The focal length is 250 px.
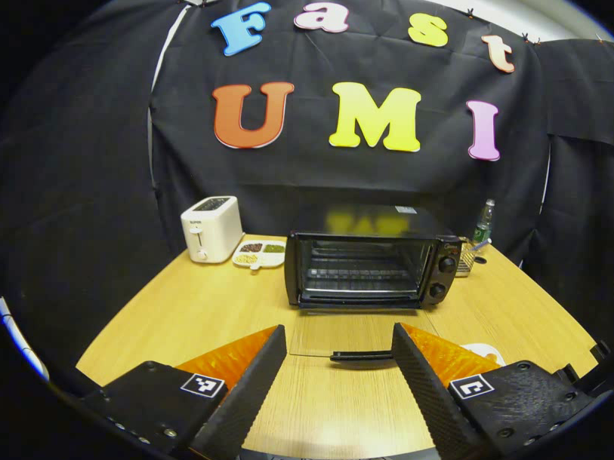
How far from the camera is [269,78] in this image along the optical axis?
678 millimetres

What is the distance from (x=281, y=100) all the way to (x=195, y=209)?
1.603 feet

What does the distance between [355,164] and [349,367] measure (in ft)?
2.250

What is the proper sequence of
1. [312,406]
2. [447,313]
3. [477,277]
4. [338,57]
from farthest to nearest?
[338,57] > [477,277] > [447,313] > [312,406]

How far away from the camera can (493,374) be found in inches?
2.17

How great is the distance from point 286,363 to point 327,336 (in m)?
0.089

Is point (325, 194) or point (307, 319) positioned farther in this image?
point (325, 194)

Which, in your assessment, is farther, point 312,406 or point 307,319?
point 307,319

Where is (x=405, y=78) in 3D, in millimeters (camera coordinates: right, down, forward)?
(334, -635, 664)

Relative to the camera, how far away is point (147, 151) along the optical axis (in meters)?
0.681

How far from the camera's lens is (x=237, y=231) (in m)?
0.710

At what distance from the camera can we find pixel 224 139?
0.749 meters

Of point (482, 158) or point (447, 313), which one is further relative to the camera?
point (482, 158)

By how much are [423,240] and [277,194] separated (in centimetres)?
56.1

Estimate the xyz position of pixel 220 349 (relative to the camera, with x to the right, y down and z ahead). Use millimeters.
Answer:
(-48, 71, 108)

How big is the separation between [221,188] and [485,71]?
46.06 inches

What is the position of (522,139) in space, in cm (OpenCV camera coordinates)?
(85.4, -42.6, 61.5)

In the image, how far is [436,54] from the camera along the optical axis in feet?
1.953

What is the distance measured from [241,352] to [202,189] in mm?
807

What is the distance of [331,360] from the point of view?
0.970ft

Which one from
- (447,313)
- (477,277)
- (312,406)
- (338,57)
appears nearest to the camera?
(312,406)

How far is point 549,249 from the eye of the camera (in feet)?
1.989

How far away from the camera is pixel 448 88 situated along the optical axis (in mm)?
642
